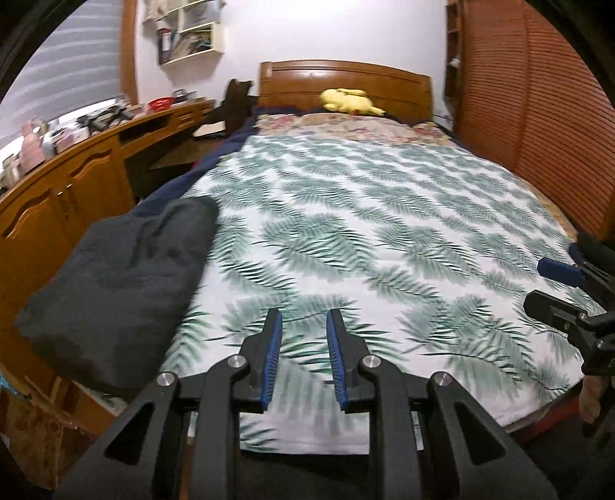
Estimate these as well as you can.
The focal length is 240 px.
(1) What's the depth to the point at [161, 243], in millimeters? Number only.
Solution: 322
(2) How far is the point at [150, 241] from me, looking through this camera, in millimeters? Number only.
Solution: 321
(3) What's the depth of the point at [317, 436] in this frame, in millimeters? Number only.
Solution: 156
(4) I'm trying to tell which is farther from the camera, the point at [370, 335] or the point at [281, 79].
Solution: point at [281, 79]
(5) How far does the camera sit from the point at [310, 205], in millimeters? Number only.
Solution: 488
(6) Distance from the point at [317, 436] to the point at [310, 205], in millimeters? Number only.
Solution: 421
